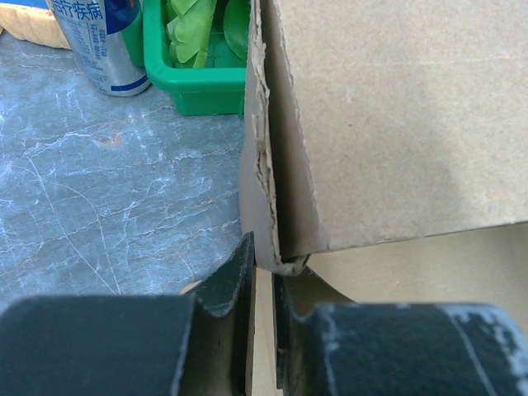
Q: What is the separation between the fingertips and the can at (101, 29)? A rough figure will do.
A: approx. 16 cm
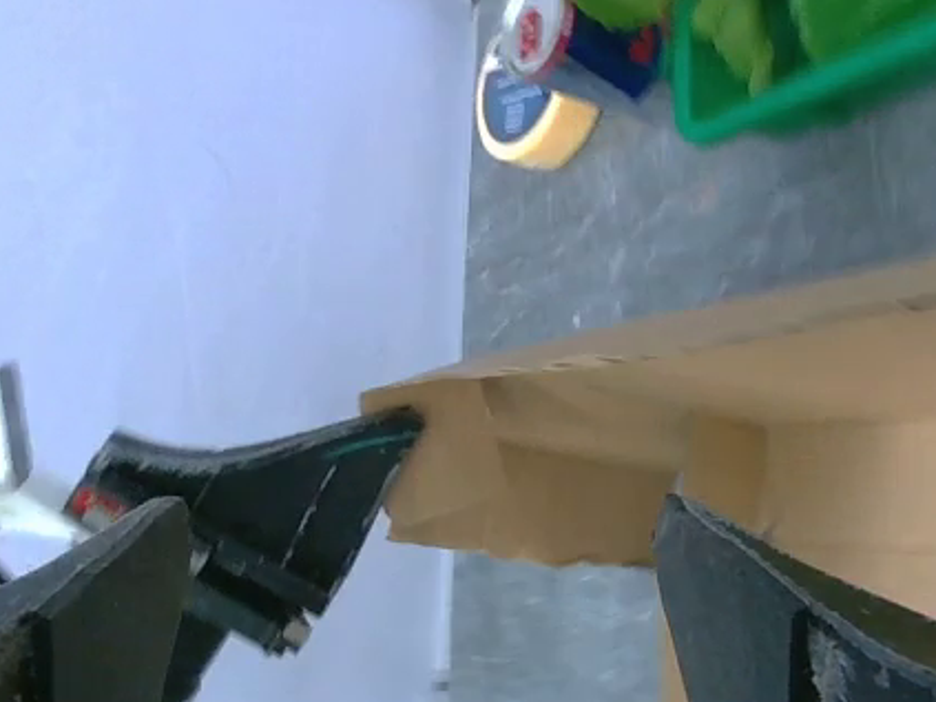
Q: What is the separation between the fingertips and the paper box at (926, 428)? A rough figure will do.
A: approx. 32 cm
